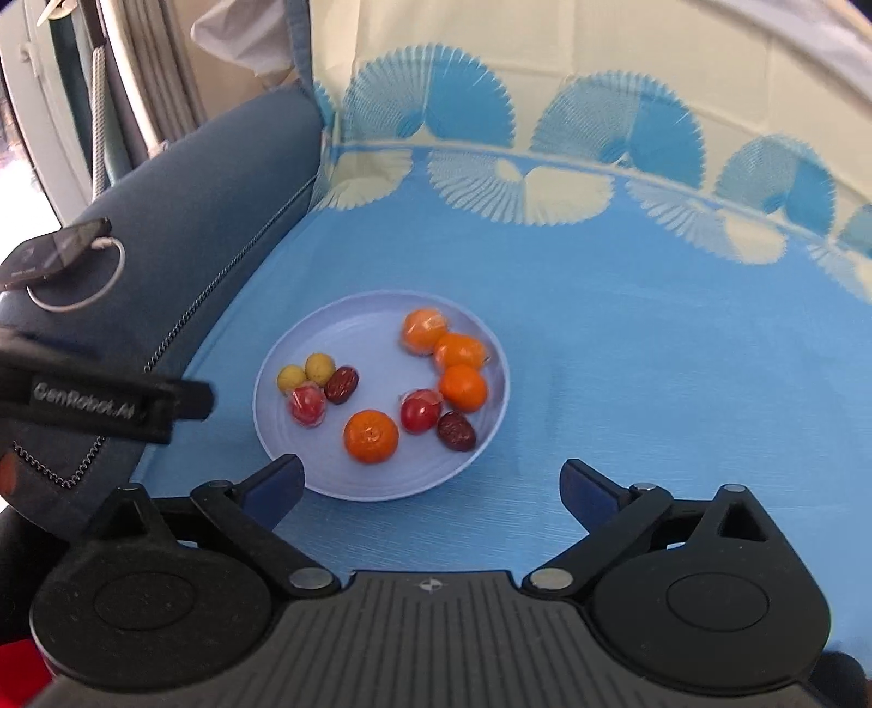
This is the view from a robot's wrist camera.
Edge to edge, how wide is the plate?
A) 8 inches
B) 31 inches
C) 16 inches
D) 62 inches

A

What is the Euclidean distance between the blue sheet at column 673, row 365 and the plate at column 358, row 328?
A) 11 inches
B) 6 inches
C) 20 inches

A

